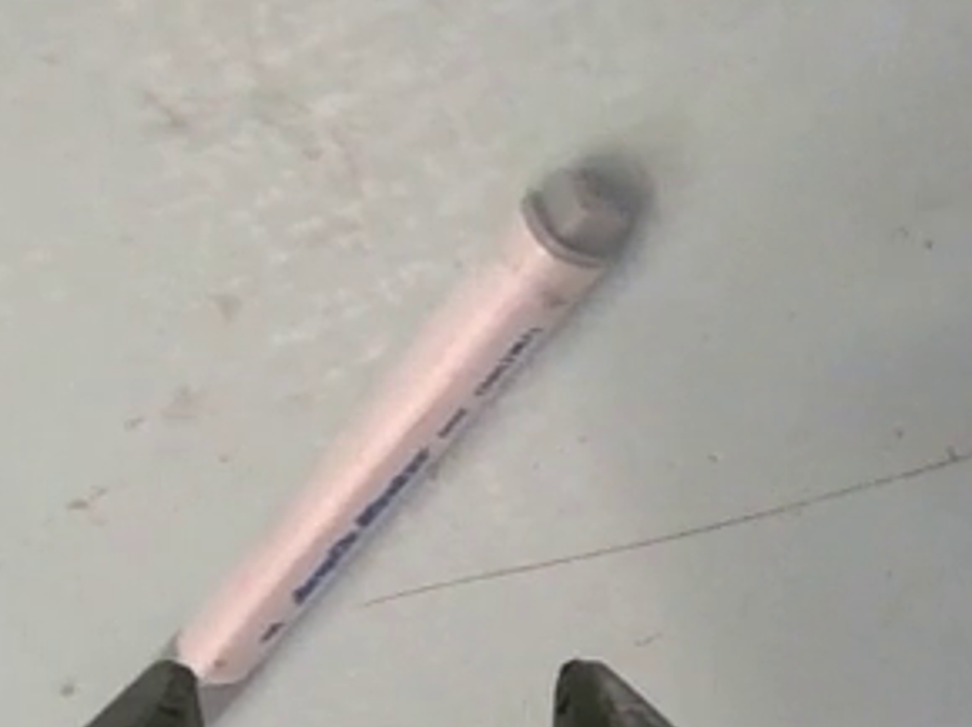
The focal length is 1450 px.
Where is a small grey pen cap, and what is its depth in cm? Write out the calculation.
Position in the image: (591, 195)
Endpoints: (548, 250), (634, 165)
Span in pixels = √((634 - 548)² + (250 - 165)²) = 121 px
Physical span ≈ 1.5 cm
Distance = focal length · physical span / span in pixels = 1450 · 1.5 / 121 = 18.0 cm
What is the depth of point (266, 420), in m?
0.208
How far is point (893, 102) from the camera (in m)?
0.163
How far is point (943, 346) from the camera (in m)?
0.171
